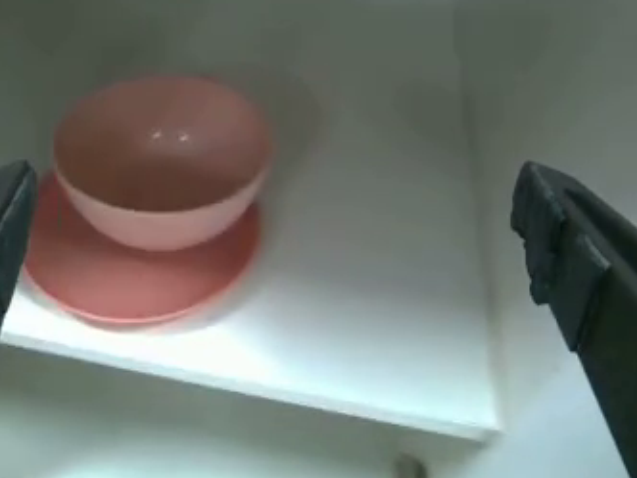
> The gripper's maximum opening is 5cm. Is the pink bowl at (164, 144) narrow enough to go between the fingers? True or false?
False.
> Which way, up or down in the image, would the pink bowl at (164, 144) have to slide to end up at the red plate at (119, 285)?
Down.
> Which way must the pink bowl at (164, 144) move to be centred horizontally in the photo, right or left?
Right.
